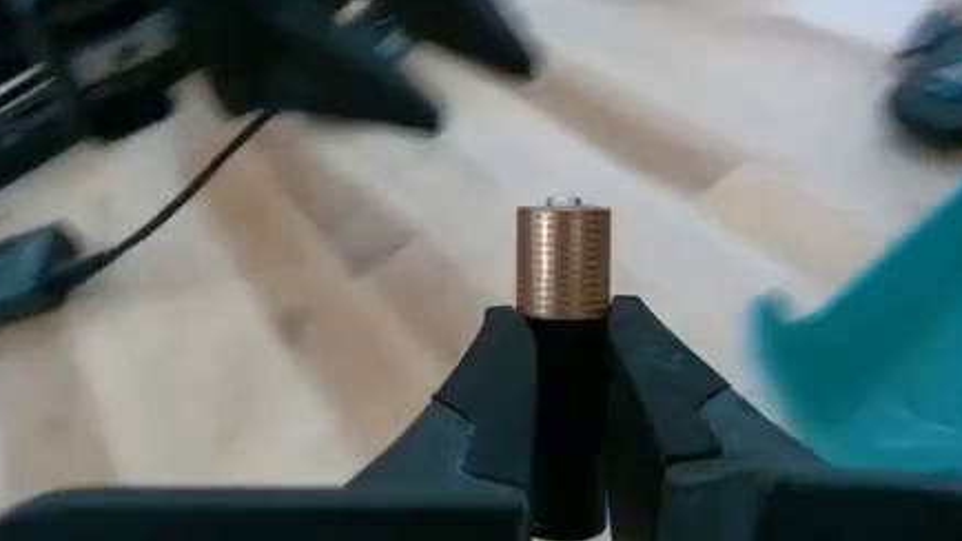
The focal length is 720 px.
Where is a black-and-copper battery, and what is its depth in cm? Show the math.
Pixel: (564, 227)
Endpoints: (564, 200), (564, 539)
Size in pixels = 539 - 200 = 339 px
Real size: about 4.4 cm
Distance = focal length * real size / size in pixels = 720 * 4.4 / 339 = 9.3 cm
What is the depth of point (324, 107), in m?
0.219
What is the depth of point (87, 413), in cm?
33.5
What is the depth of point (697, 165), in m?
0.328
